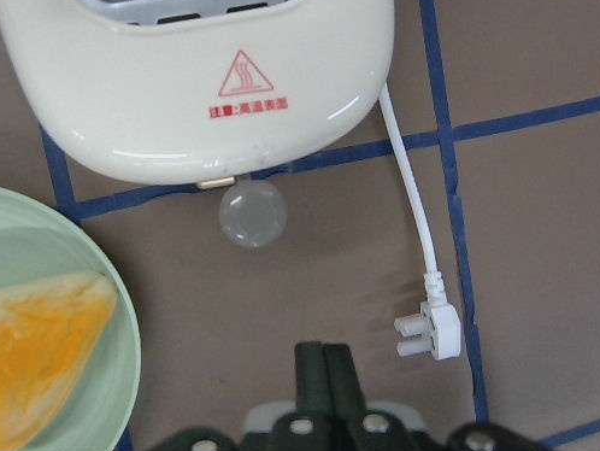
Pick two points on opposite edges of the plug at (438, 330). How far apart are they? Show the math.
True span ≈ 3.9 cm
Edge pixels: (399, 332), (461, 329)
Apparent span = √((461 − 399)² + (332 − 329)²) = 62 px
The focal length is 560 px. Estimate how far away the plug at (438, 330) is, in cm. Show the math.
Depth = focal length × true span ÷ apparent span = 560 × 3.9 ÷ 62 = 35.2 cm
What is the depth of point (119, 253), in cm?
33.0
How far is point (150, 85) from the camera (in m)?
0.171
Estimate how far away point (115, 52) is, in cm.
16.9
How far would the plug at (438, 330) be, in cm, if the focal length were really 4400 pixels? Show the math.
Depth = focal length × true span ÷ apparent span = 4400 × 3.9 ÷ 62 = 276.8 cm
